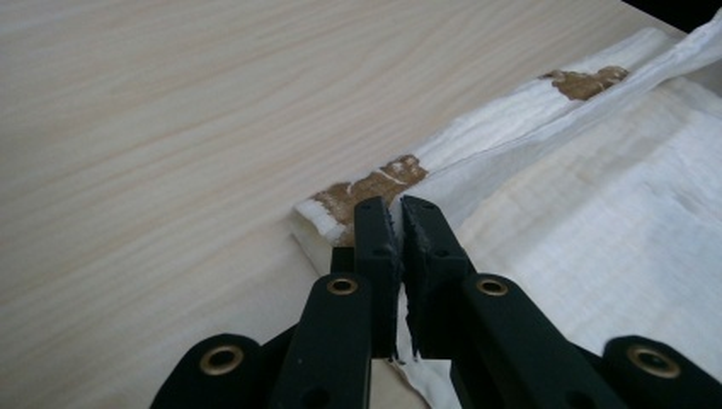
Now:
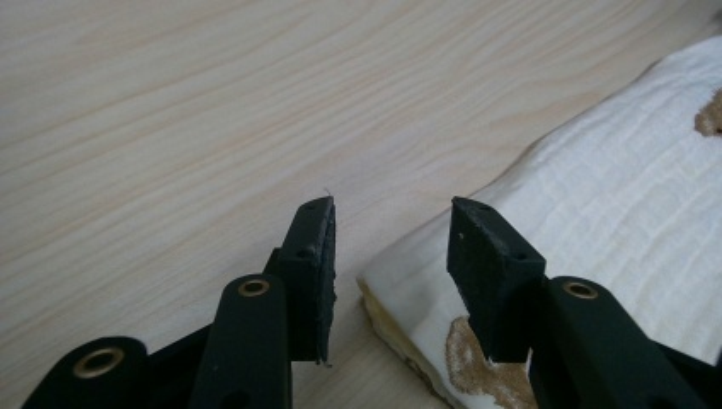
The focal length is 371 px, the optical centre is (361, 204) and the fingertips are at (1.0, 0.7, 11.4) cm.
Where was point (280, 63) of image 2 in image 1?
[285, 110]
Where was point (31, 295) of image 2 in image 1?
[76, 305]
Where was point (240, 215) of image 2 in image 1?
[251, 240]
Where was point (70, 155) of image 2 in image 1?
[107, 188]
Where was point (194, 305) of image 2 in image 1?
[213, 315]
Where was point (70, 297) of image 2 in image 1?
[108, 307]
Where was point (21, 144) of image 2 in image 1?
[66, 178]
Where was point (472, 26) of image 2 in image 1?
[449, 79]
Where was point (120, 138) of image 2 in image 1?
[149, 174]
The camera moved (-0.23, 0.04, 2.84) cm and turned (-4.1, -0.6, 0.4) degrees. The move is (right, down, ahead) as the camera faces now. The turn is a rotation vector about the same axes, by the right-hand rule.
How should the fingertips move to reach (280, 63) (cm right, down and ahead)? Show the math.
In image 1: (285, 110)
Lens distortion: small
With the camera's turn undone = (285, 110) rotated by (4.1, 0.6, -0.4) degrees = (287, 82)
Parallax in y = 82 - 63 = 19 px
Pixels from centre = 82 - 204 = -122 px
Depth = (focal length · move down - pixels from centre · move ahead) / parallax = (371 · 0.04 - (-122) · 2.84) / 19 = (14.84 - (-346.48)) / 19 = 361.32 / 19 = 19.0 cm
Right of the camera = (x - centre x) · depth / focal length = (280 - 361) · 19.0 / 371 = -4.1 cm
Down from the camera = (y - centre y) · depth / focal length = (63 - 204) · 19.0 / 371 = -7.2 cm
Offset = (right, down, depth) - fingertips = (-4.1, -7.2, 19.0) - (1.0, 0.7, 11.4) = (-5.1, -7.9, 7.6) cm
Would the fingertips close on that exact spot? no
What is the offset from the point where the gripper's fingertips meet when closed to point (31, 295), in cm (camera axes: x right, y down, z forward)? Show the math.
In image 1: (76, 305)
Lens distortion: small
With the camera's turn undone = (76, 305) rotated by (4.1, 0.6, -0.4) degrees = (87, 278)
Parallax in x = 87 - 31 = 56 px
Pixels from centre = 87 - 361 = -274 px
Depth = (focal length · move right - pixels from centre · move ahead) / parallax = (371 · (-0.23) - (-274) · 2.84) / 56 = (-85.33 - (-778.16)) / 56 = 692.83 / 56 = 12.4 cm
Right of the camera = (x - centre x) · depth / focal length = (31 - 361) · 12.4 / 371 = -11.0 cm
Down from the camera = (y - centre y) · depth / focal length = (295 - 204) · 12.4 / 371 = 3.0 cm
Offset = (right, down, depth) - fingertips = (-11.0, 3.0, 12.4) - (1.0, 0.7, 11.4) = (-12.0, 2.3, 1.0) cm
Would the fingertips close on that exact spot? no
